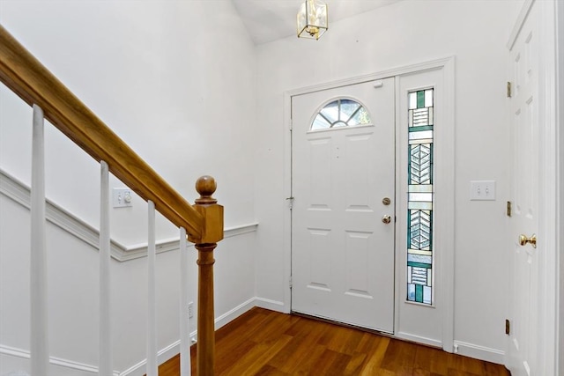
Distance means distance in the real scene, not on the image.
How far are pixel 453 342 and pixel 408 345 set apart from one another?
0.99 feet

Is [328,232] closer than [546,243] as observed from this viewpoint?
No

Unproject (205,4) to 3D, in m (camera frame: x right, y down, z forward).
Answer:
(-0.62, -1.49, 2.21)

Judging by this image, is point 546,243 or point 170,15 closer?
point 546,243

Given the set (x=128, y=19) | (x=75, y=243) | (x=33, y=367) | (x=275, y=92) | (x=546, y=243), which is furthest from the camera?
(x=275, y=92)

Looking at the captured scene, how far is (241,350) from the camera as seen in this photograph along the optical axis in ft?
6.59

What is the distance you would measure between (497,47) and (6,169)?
290cm

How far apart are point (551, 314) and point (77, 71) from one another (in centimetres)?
239

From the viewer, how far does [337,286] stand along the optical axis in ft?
7.86

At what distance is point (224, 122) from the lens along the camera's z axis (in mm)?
2428

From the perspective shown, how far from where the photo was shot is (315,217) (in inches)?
98.4

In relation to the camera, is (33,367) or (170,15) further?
(170,15)

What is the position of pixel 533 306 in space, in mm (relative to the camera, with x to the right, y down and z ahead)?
(1155, 546, 1247)

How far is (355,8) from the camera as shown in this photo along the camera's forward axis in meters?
2.25

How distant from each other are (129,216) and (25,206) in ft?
1.66

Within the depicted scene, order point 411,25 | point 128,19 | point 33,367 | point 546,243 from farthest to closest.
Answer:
point 411,25 → point 128,19 → point 546,243 → point 33,367

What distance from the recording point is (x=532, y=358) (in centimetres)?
124

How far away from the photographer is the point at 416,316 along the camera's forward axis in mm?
2086

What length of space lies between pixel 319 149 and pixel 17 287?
2135 millimetres

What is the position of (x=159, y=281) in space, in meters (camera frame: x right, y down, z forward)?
(-0.83, 0.63, 1.84)

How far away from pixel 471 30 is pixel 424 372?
2.34m

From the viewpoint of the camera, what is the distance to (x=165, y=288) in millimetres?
1882

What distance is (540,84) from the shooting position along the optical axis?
1.12 meters
